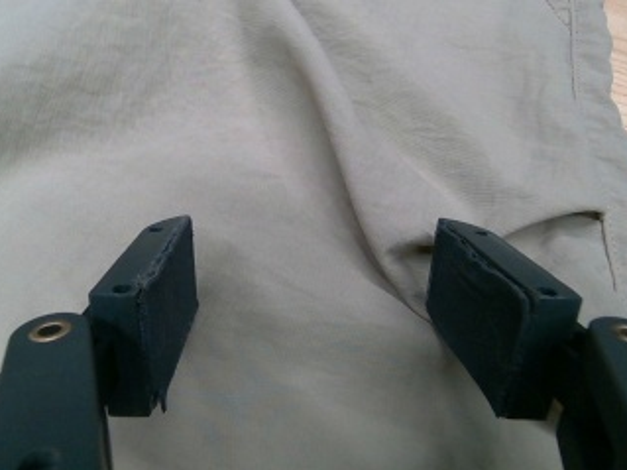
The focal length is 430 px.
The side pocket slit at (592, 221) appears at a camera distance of 12.6 centimeters.
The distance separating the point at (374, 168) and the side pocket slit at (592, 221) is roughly 6.3 centimeters.
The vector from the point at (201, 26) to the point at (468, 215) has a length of 10.7 centimeters.
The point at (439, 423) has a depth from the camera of 8.4 centimeters.
